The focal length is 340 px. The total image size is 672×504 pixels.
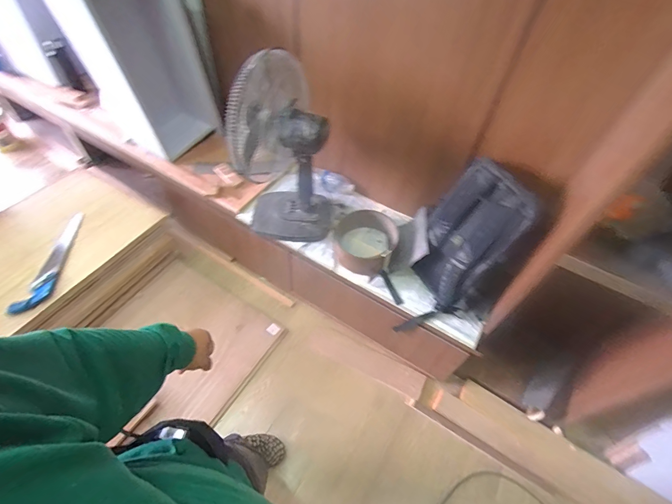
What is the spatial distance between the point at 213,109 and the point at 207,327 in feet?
3.691

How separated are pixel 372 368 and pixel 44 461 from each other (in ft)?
4.608

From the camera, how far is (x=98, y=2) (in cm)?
119.4

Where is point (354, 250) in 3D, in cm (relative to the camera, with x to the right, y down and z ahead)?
(6.9, -0.6, 126.9)

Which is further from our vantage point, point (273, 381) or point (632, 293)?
point (273, 381)

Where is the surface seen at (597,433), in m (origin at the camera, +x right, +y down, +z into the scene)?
(0.954, 0.662, 1.255)

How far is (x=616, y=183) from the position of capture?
2.227ft

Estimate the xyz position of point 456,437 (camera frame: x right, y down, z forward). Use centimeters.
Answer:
(45.2, 69.7, 129.4)

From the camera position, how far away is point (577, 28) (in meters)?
0.800

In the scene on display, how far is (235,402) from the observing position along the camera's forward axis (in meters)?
1.355

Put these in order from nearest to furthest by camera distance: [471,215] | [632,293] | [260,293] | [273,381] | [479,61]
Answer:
[632,293] < [479,61] < [471,215] < [273,381] < [260,293]

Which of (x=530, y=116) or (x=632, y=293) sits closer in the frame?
(x=632, y=293)

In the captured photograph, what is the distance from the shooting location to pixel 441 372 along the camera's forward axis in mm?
1346

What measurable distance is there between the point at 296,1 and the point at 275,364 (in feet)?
4.478

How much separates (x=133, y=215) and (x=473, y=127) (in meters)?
1.518

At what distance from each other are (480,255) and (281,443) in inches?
38.42

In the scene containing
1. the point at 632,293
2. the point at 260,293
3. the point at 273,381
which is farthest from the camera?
the point at 260,293

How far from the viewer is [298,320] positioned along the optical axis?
62.33 inches

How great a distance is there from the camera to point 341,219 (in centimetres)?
138.4

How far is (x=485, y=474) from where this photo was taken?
125.3cm

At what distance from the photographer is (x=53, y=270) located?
1.377m

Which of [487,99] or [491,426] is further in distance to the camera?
[491,426]

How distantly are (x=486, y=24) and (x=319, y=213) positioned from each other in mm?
792
